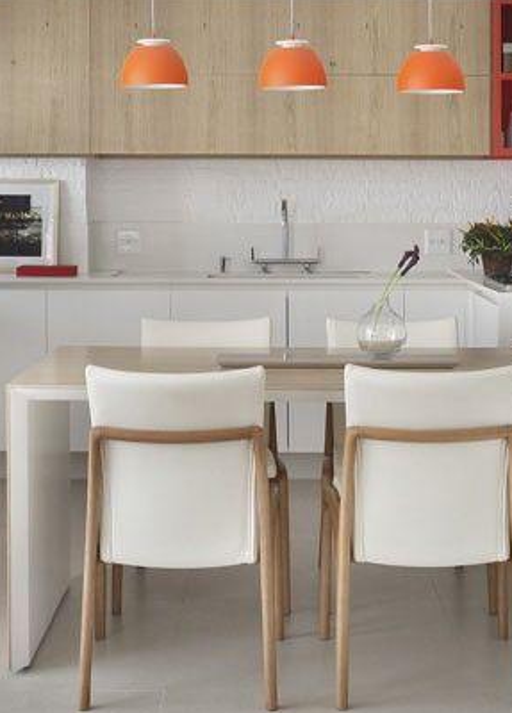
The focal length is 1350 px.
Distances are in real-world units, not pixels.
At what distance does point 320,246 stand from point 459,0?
156cm

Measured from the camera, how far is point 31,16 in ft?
22.8

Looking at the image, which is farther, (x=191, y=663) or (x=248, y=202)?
(x=248, y=202)

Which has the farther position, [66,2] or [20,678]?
[66,2]

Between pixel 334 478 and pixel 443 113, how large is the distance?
3066mm

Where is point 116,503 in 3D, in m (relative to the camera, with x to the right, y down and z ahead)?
(-0.39, 0.40, 3.82)

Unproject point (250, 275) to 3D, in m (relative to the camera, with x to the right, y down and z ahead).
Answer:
(-0.03, -0.44, 7.36)

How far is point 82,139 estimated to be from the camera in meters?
7.03

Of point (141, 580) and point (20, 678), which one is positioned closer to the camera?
point (20, 678)

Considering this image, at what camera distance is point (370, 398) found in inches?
148

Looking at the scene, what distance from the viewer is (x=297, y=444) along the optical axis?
693cm

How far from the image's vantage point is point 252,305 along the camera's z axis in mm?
6885

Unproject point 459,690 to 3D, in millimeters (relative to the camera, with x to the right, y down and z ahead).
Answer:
(574, 936, 3963)

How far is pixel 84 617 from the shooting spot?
12.5ft

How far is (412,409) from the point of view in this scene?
3743mm

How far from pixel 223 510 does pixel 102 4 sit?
4026 mm

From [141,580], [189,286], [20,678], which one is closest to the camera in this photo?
[20,678]

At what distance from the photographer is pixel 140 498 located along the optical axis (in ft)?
12.5

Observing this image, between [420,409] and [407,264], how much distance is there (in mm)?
945

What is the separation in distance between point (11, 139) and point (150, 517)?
371cm

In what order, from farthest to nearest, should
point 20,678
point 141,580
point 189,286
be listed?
1. point 189,286
2. point 141,580
3. point 20,678

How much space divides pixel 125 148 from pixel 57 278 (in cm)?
84

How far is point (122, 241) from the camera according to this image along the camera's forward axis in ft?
24.8
